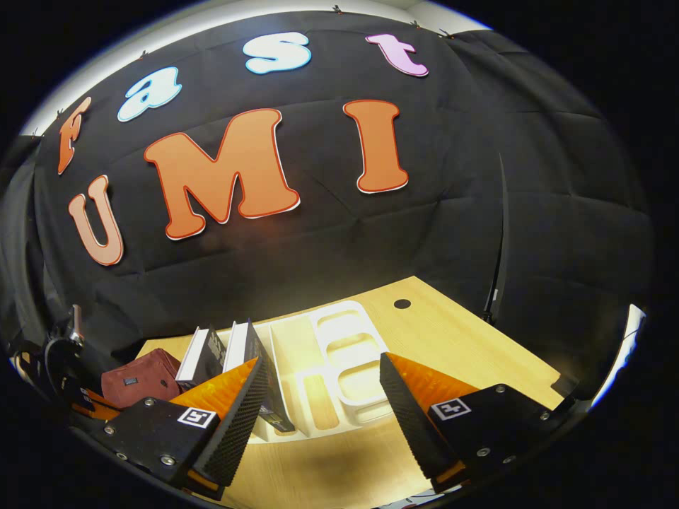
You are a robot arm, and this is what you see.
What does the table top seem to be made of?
Light wood or wood-look board
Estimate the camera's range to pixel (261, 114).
around 41 cm
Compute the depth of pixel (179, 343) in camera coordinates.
around 58 cm
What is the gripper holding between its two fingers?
Nothing
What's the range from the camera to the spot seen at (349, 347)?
around 36 cm
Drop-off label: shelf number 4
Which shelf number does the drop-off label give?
Shelf number 4
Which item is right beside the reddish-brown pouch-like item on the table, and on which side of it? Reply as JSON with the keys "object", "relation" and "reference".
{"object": "black book-like item with white edges", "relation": "to the right of", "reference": "reddish-brown pouch-like item"}
